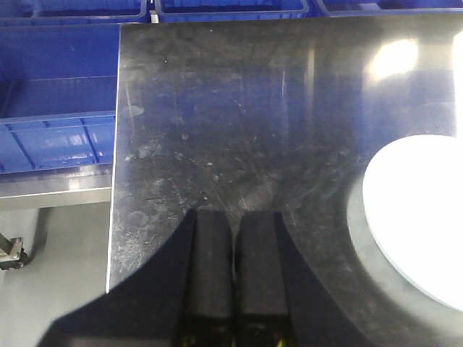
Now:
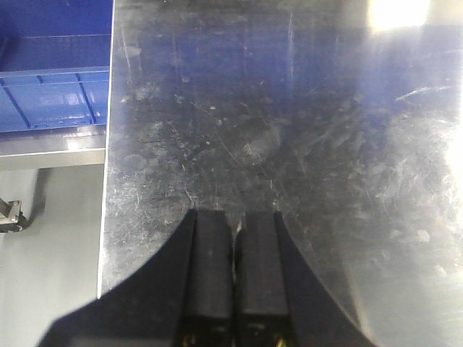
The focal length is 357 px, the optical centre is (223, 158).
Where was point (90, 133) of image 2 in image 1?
[92, 172]
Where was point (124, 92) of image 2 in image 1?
[128, 150]
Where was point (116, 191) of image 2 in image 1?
[120, 248]
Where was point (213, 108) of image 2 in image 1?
[210, 164]
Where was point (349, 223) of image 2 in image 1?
[337, 276]
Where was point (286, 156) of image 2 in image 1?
[279, 210]
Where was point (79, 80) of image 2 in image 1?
[83, 124]
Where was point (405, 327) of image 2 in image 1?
out of view
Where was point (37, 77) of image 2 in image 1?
[43, 122]
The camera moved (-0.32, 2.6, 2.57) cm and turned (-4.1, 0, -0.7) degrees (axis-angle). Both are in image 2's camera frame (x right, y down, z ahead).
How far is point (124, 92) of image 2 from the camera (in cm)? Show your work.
Same point in image 1: (128, 150)
Lens distortion: small
With the camera's turn undone = (128, 150) rotated by (4.1, 0, 0.7) degrees = (128, 123)
Disparity in y = 123 - 92 = 31 px
Pixels from centre = 123 - 158 = -35 px
Depth = (focal length * move down - pixels from centre * move ahead) / disparity = (357 * 2.6 - (-35) * 2.57) / 31 = (928.2 - (-89.95)) / 31 = 1018.15 / 31 = 32.8 cm
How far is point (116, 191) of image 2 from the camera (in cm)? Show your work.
Same point in image 1: (120, 248)
Lens distortion: small
With the camera's turn undone = (120, 248) rotated by (4.1, 0, 0.7) degrees = (121, 220)
Disparity in y = 220 - 191 = 29 px
Pixels from centre = 220 - 158 = 62 px
Depth = (focal length * move down - pixels from centre * move ahead) / disparity = (357 * 2.6 - 62 * 2.57) / 29 = (928.2 - 159.34) / 29 = 768.86 / 29 = 26.5 cm
